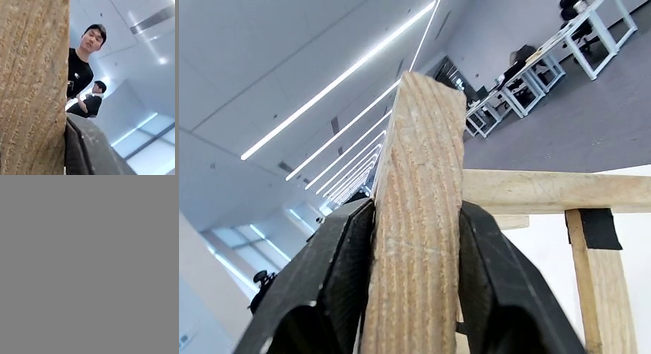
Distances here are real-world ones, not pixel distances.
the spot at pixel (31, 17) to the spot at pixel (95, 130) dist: 0.05 metres
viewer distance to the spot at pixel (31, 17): 0.08 metres
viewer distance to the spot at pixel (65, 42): 0.08 metres
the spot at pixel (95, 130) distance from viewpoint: 0.08 metres
